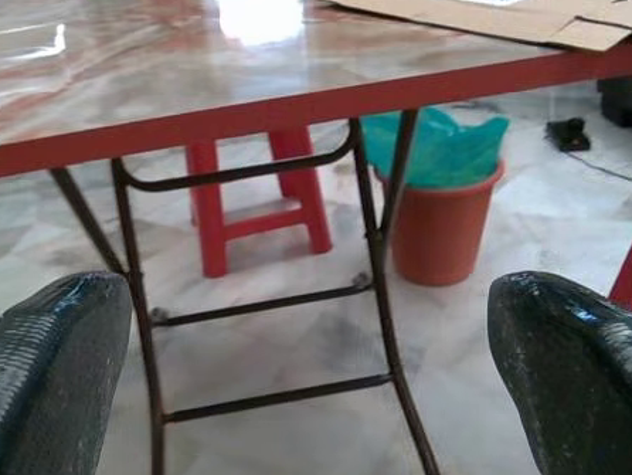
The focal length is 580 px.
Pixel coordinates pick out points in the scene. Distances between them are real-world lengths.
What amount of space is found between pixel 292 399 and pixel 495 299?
2.659 ft

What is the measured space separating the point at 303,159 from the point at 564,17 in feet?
1.786

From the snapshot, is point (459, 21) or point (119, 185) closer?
point (459, 21)

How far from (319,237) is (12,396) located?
1356 millimetres

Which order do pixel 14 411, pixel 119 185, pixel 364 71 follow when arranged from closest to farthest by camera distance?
pixel 14 411 < pixel 364 71 < pixel 119 185

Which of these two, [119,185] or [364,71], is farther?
[119,185]

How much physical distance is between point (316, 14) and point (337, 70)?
0.550 ft

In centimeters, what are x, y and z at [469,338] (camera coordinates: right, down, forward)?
(30.4, 20.2, 116.4)

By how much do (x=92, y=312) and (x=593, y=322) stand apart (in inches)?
2.64

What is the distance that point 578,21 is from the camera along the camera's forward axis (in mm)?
361

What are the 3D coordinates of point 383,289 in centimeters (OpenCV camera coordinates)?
(10.1, 8.1, 88.4)

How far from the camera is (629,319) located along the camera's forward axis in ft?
0.242

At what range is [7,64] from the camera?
1.524 ft

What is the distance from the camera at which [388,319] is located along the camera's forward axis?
0.887 meters

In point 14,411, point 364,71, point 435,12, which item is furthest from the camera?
point 435,12

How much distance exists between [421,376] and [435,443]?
148 mm

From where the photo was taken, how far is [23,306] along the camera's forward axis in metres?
0.072

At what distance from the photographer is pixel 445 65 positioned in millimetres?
346

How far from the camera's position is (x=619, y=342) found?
70 millimetres

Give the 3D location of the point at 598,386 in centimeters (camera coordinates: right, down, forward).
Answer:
(3.4, 1.8, 7.2)

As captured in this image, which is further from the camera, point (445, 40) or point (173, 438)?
point (173, 438)

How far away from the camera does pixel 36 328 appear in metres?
0.067

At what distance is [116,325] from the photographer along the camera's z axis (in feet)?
0.309
